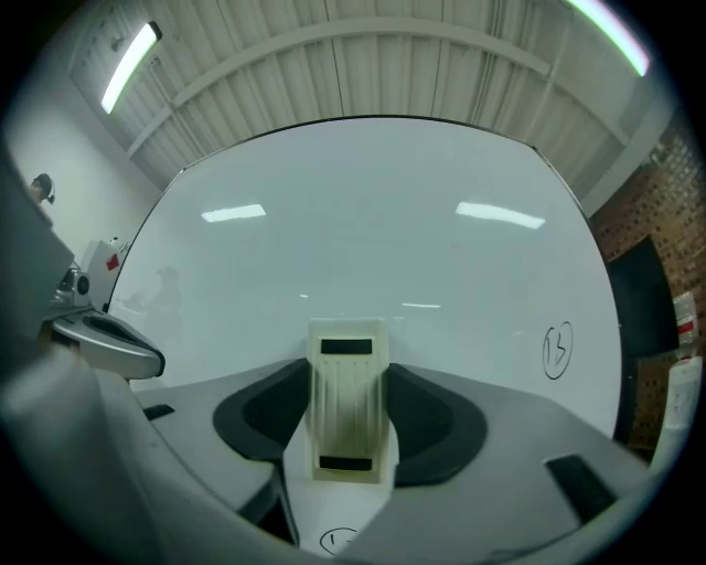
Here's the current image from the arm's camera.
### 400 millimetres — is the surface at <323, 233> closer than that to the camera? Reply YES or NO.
YES.

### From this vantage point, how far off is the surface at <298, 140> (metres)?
0.268 metres.

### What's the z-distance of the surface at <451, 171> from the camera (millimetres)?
198 millimetres.

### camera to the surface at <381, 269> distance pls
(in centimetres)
16.2 centimetres.

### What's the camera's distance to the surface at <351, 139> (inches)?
9.8 inches.

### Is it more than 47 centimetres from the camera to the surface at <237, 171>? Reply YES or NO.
NO.

